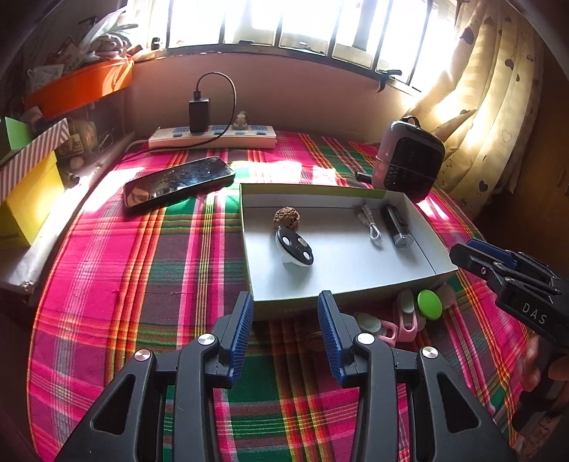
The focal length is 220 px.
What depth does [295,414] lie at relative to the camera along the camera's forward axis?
0.120m

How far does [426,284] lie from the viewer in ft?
0.619

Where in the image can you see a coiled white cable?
[372, 227]

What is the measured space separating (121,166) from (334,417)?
18.16 inches

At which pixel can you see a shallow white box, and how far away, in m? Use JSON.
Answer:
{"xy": [341, 281], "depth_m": 0.207}

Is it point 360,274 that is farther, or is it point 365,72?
point 365,72

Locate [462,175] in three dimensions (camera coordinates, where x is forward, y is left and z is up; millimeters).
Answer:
(580, -651, 242)

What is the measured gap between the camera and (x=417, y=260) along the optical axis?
245mm

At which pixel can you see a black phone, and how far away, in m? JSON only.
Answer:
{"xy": [178, 181], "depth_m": 0.263}

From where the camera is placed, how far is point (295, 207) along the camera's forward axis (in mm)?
271

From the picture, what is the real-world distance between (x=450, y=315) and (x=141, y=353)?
286 millimetres

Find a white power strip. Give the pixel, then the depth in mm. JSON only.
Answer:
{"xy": [237, 140], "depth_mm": 372}

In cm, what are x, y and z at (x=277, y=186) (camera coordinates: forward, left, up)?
(24.5, 0.7, 6.3)

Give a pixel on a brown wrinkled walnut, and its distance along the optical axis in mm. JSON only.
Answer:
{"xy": [283, 216], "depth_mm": 216}

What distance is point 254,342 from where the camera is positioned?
0.511 ft

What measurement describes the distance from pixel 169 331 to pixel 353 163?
0.429 m

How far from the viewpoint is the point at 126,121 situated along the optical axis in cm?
39.1

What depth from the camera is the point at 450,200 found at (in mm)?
418

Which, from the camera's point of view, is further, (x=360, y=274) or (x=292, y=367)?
(x=360, y=274)

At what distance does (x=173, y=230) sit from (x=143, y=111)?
1.452 ft

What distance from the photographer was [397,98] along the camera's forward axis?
1.595ft

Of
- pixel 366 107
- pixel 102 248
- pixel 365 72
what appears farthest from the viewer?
pixel 366 107
